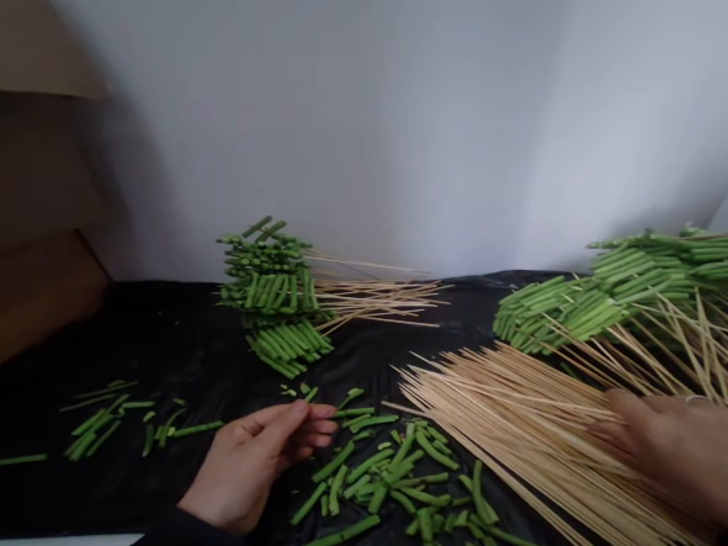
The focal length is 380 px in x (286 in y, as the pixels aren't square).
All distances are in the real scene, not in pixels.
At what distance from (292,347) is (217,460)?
8.38 inches

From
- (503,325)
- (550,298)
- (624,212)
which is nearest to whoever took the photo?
(550,298)

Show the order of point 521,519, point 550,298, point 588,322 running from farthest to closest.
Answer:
point 550,298
point 588,322
point 521,519

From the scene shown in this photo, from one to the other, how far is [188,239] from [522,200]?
1.634ft

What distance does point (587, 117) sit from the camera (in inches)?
19.90

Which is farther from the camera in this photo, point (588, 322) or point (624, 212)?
point (624, 212)

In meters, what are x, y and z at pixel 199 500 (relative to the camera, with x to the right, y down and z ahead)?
(-0.100, 0.184, 0.218)

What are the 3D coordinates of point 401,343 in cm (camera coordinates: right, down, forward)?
(4.8, 12.2, 48.2)

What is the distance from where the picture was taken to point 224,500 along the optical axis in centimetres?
21.8

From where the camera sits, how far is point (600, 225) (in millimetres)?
583

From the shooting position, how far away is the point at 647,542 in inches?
8.71

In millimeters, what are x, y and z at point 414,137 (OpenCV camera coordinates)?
(68, -228, 532)

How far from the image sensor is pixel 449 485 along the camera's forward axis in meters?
0.280

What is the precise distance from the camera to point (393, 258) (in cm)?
62.7

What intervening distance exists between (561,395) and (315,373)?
26.8 centimetres

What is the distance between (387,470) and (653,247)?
402 mm

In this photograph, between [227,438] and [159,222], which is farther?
[159,222]

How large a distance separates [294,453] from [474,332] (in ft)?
0.975

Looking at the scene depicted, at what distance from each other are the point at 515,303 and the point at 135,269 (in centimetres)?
58.4

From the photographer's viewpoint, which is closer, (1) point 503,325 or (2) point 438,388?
(2) point 438,388

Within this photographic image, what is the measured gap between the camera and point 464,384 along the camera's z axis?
392 mm

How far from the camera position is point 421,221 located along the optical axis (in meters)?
0.599

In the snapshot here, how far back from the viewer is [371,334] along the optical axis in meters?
0.508
